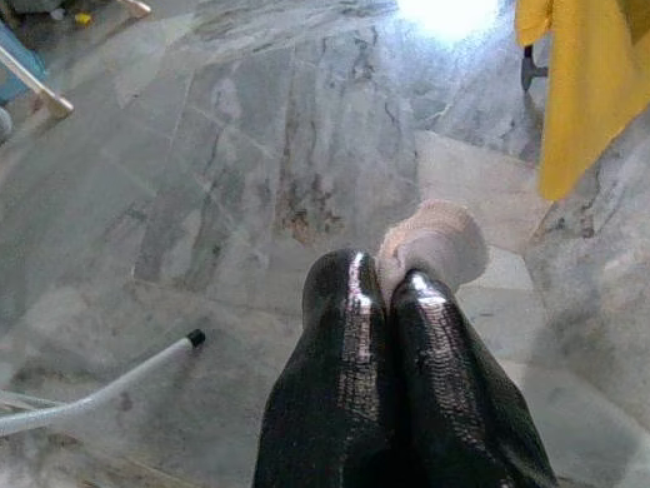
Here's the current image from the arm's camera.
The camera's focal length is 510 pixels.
What's the spatial distance between pixel 140,300 and pixel 28,439?
a: 1243 millimetres
b: 156 millimetres
c: 622 millimetres
d: 311 millimetres
Answer: d
distance from pixel 501,11 to pixel 221,418?
a: 210 millimetres
b: 370 millimetres
c: 1150 millimetres
d: 652 millimetres
Answer: c
distance from pixel 396,377 to pixel 138,358?
a: 464 millimetres
b: 990 millimetres
Answer: b
Which one is more distant from the lens: pixel 221,418 or pixel 501,11?
a: pixel 501,11
b: pixel 221,418
Answer: a
depth check: pixel 396,377 vs pixel 4,360, which is farther
a: pixel 4,360
b: pixel 396,377
Answer: a
